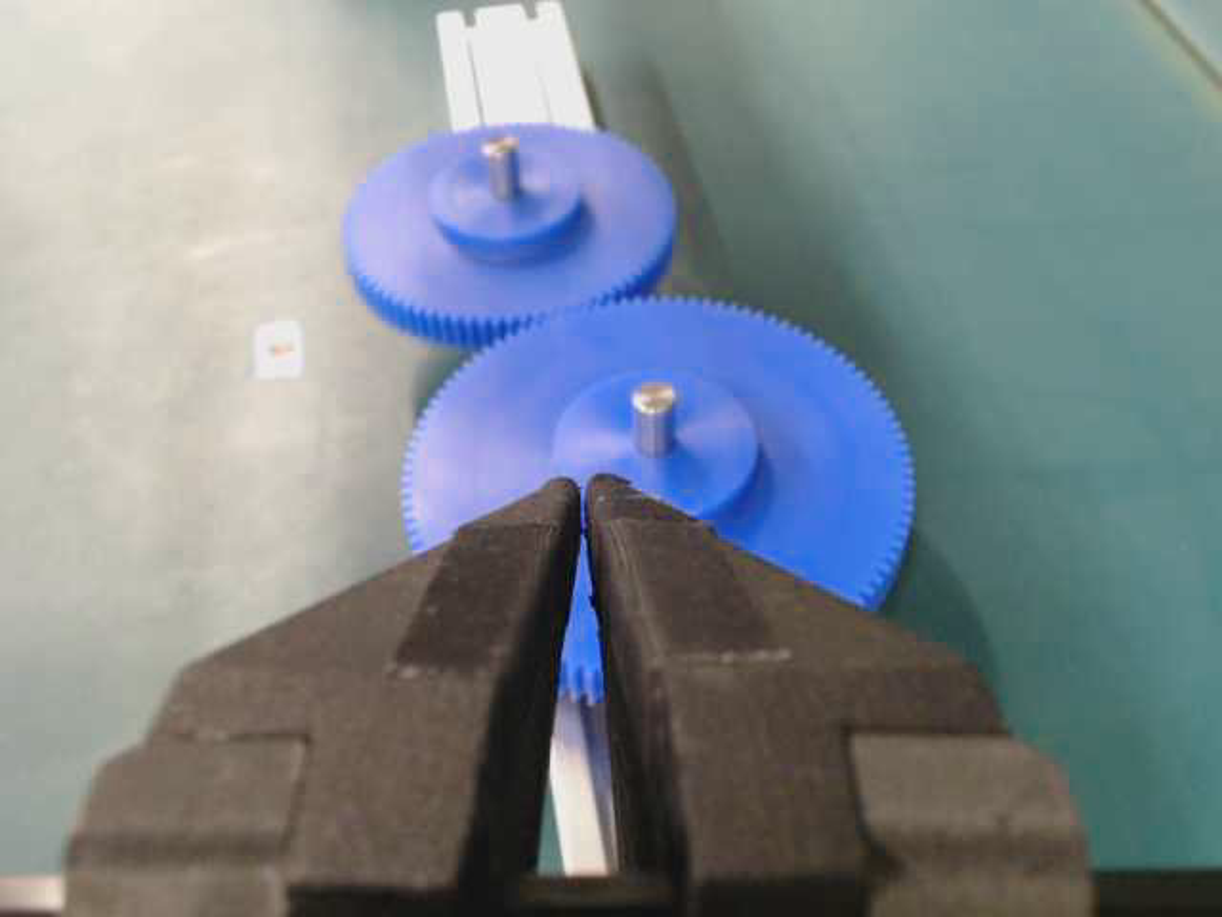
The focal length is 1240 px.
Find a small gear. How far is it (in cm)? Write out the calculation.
Location: (485, 230)
Edge pixels: (353, 274), (661, 174)
Apparent size = sqrt((661 - 353)^2 + (274 - 174)^2) = 324 px
Actual size: about 11.9 cm
Depth = focal length * actual size / apparent size = 1240 * 11.9 / 324 = 45.5 cm
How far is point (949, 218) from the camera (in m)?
0.516
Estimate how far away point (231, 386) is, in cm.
47.1
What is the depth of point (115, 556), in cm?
42.0
